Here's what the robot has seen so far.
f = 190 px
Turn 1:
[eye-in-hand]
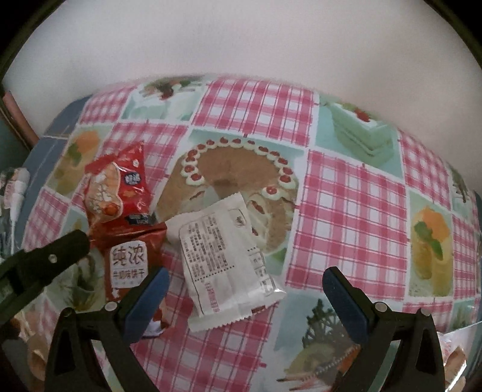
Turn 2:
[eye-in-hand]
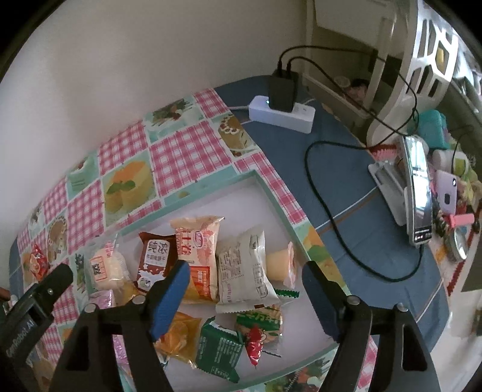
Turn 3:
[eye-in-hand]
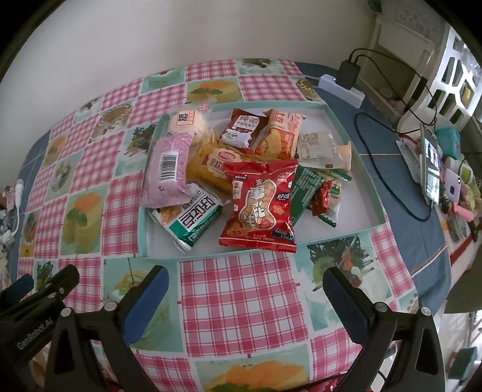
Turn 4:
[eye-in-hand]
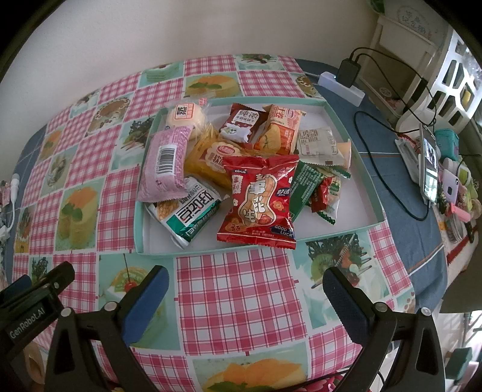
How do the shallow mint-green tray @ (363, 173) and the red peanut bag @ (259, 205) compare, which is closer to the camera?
red peanut bag
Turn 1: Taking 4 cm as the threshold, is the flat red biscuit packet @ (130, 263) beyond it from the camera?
Yes
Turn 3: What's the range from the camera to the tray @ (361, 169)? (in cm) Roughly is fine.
22
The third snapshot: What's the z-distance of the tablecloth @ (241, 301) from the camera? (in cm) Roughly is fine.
17
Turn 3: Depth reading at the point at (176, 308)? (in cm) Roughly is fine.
17
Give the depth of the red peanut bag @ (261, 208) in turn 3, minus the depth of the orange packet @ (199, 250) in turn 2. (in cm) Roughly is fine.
-3
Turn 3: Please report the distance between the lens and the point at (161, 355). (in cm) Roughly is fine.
14
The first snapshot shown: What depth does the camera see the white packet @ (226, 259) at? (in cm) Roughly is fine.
11
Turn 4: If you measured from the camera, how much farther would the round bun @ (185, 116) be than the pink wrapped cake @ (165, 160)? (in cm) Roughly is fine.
4
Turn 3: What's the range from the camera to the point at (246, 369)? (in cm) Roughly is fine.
13
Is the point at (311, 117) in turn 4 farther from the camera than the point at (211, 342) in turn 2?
Yes
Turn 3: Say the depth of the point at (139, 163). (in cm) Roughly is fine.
25
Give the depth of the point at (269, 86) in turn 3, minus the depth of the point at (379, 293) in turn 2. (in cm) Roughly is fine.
16
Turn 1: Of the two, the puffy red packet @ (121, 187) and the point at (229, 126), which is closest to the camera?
puffy red packet @ (121, 187)
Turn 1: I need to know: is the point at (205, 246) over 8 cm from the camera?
Yes
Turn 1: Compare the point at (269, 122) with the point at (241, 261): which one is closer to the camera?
point at (241, 261)
